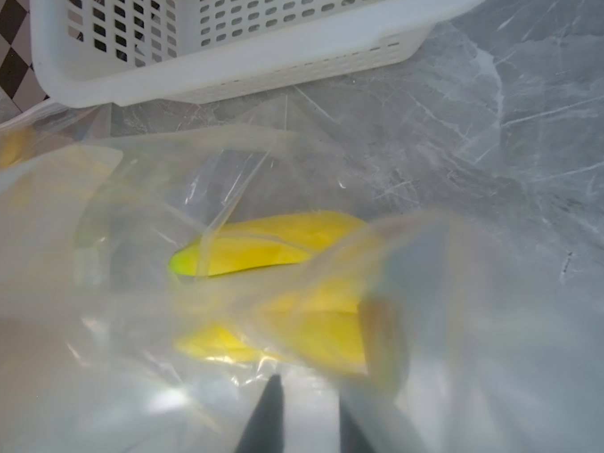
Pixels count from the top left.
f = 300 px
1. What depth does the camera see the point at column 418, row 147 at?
Close to 21.5 centimetres.
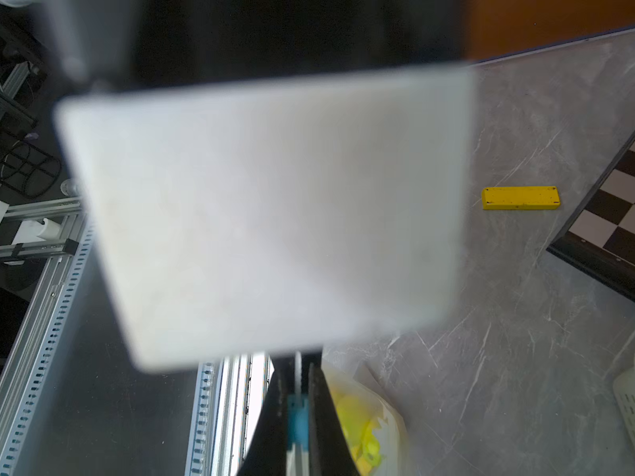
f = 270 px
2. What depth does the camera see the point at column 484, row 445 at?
Close to 33.4 centimetres.
